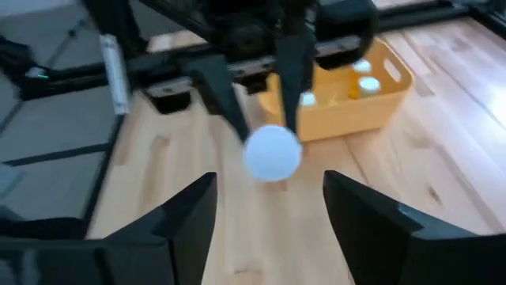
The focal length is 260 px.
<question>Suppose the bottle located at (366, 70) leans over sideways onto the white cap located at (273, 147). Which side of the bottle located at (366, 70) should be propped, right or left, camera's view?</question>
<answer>left</answer>
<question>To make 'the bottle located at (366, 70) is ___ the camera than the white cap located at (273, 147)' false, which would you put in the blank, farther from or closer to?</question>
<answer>closer to</answer>
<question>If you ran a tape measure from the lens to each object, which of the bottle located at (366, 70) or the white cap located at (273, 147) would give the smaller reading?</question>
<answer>the white cap</answer>
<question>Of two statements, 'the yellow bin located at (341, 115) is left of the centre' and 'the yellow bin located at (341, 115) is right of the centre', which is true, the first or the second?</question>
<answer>the second</answer>
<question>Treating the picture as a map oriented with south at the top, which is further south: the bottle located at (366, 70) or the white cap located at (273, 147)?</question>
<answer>the bottle</answer>
